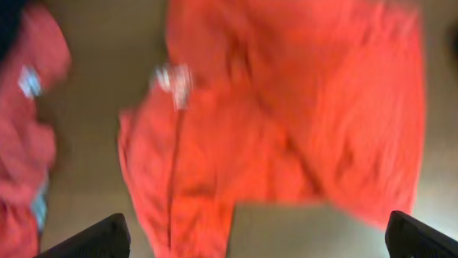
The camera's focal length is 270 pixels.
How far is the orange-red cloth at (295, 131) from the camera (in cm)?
49.9
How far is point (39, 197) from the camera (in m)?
0.429
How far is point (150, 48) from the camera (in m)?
0.487
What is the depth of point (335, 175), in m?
0.483
